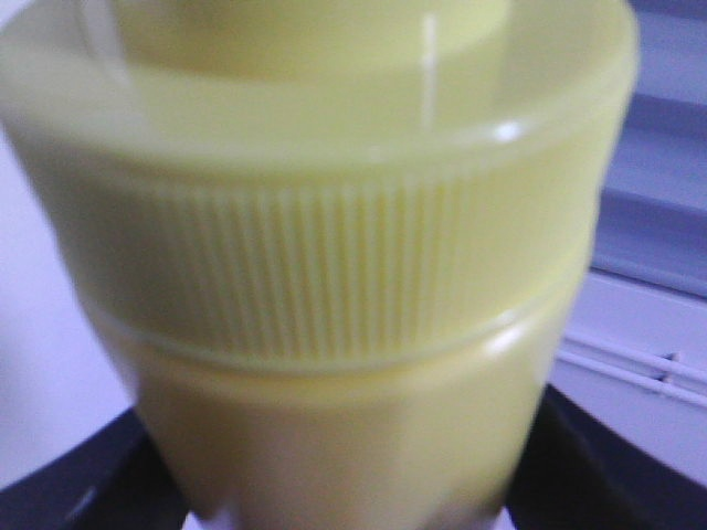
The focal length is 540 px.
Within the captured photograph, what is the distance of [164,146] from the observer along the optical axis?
0.05m

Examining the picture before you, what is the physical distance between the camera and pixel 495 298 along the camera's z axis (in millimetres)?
71

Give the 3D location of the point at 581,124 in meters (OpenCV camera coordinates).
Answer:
(0.082, -0.046, 0.195)

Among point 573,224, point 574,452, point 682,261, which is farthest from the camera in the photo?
point 682,261

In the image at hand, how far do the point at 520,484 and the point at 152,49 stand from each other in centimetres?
7.5

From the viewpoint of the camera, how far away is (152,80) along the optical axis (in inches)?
2.54

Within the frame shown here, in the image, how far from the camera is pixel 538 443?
71mm

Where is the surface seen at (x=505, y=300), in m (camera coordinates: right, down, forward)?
(0.034, 0.011, 0.119)

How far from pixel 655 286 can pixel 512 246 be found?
3.356ft

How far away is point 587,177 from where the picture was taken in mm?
210

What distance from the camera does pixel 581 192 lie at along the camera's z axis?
0.684ft

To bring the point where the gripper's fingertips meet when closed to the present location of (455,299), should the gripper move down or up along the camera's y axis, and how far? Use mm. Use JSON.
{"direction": "up", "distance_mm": 27}

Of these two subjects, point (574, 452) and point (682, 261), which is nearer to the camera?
point (574, 452)

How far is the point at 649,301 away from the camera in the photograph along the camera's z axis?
3.109ft

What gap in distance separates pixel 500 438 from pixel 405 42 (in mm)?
49

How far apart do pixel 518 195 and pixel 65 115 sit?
0.05m

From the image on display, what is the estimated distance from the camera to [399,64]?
67 millimetres

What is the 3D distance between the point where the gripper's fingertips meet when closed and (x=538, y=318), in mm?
51

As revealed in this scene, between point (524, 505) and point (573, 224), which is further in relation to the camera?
point (573, 224)

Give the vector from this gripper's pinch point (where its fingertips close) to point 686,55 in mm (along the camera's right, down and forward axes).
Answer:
(505, -329, 710)

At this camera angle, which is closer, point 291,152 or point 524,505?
point 291,152

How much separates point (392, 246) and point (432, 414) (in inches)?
0.67

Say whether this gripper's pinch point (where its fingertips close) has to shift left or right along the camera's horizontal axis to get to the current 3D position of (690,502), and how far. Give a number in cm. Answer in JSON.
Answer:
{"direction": "right", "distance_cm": 3.4}

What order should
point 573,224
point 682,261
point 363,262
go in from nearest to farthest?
1. point 363,262
2. point 573,224
3. point 682,261

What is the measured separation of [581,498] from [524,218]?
3.80 inches

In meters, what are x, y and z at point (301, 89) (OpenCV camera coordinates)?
(-0.005, -0.018, 0.060)

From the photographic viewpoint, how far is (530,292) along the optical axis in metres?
0.14
